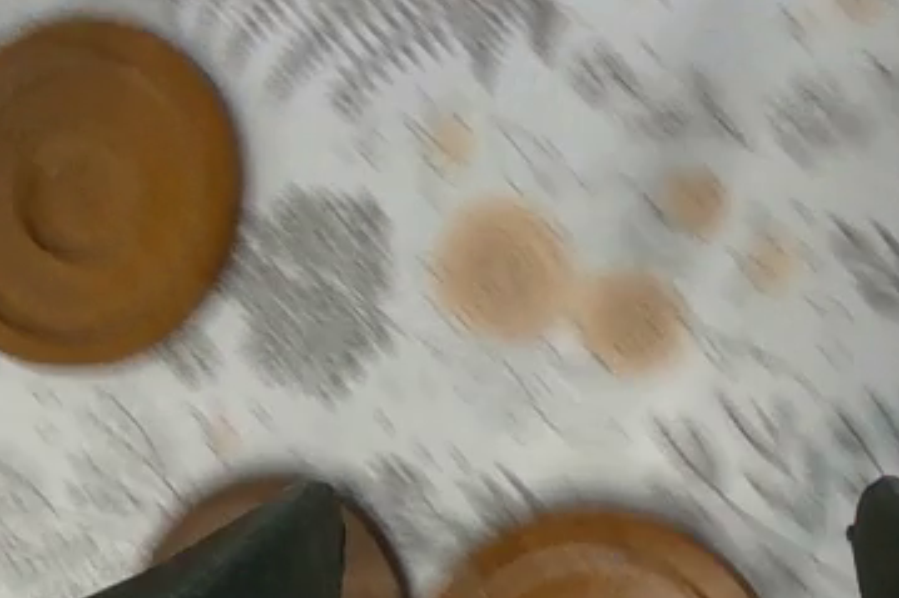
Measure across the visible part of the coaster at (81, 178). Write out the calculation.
Real size: about 10.5 cm
Edge pixels: (82, 21), (82, 364)
Size in the image = 364 - 21 = 343 px
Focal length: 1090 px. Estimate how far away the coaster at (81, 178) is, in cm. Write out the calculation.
Depth = focal length * real size / size in the image = 1090 * 10.5 / 343 = 33.4 cm
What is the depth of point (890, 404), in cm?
29.0
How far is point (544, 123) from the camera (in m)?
0.310
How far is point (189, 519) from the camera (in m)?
0.332
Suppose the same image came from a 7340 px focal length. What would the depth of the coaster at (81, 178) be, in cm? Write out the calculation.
Depth = focal length * real size / size in the image = 7340 * 10.5 / 343 = 224.7 cm
